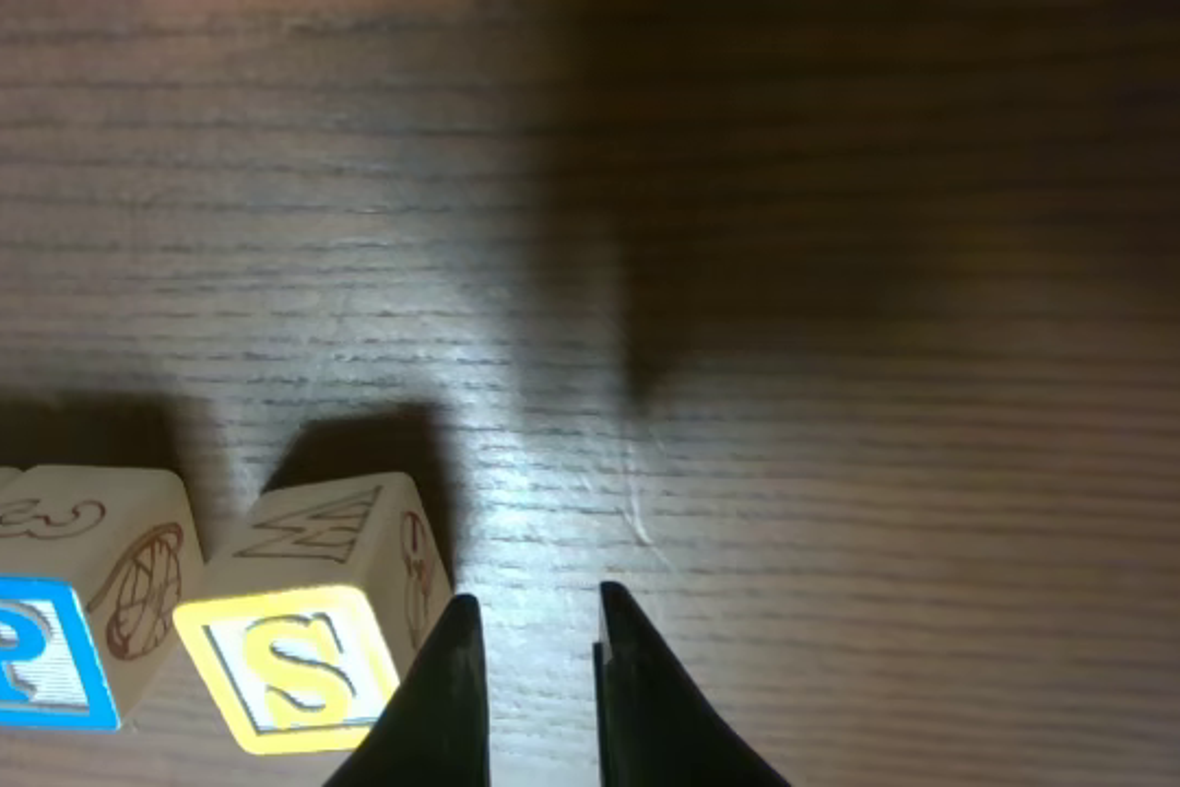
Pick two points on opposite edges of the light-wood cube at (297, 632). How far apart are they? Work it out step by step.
Real span ≈ 4.7 cm
Edges: (232, 729), (405, 474)
Span in pixels = sqrt((405 - 232)^2 + (729 - 474)^2) = 308 px
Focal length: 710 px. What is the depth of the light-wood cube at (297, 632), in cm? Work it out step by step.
Depth = focal length * real span / span in pixels = 710 * 4.7 / 308 = 10.8 cm
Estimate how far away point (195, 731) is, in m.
0.153
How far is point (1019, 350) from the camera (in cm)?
10.3
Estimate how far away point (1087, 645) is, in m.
0.123
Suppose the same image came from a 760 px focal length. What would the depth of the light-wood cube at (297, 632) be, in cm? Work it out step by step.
Depth = focal length * real span / span in pixels = 760 * 4.7 / 308 = 11.6 cm
